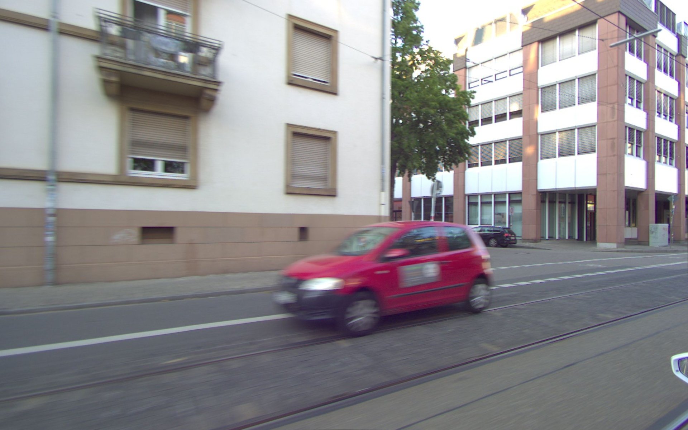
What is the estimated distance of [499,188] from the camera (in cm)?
2849

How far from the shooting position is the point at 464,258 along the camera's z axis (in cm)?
588

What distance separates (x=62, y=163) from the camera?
26.0 feet

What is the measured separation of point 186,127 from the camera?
942 centimetres

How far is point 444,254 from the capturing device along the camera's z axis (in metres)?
5.69

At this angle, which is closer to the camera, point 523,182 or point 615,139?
point 615,139

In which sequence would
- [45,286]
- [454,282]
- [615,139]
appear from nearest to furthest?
[454,282], [45,286], [615,139]

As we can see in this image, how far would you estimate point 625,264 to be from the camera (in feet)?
40.6

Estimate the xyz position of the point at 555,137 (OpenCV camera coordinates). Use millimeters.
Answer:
(15151, -5612, 25573)

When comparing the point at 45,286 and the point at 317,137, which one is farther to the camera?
the point at 317,137

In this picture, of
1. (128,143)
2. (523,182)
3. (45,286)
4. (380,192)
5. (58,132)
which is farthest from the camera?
(523,182)

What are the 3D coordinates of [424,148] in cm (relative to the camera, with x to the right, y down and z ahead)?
(385, -331, 1747)

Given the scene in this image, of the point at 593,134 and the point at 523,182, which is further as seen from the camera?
the point at 523,182

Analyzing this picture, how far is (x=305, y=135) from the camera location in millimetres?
11265

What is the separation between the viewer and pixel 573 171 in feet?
80.2

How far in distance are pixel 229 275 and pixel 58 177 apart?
4.28 metres

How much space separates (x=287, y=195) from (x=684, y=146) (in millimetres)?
37128

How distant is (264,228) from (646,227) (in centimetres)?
2750

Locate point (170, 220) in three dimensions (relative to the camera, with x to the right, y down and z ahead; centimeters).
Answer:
(-453, 8, 906)

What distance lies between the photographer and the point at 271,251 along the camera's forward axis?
1048 centimetres

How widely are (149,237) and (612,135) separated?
26635mm

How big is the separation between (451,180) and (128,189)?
90.4 ft

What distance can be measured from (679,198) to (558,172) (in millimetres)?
12581
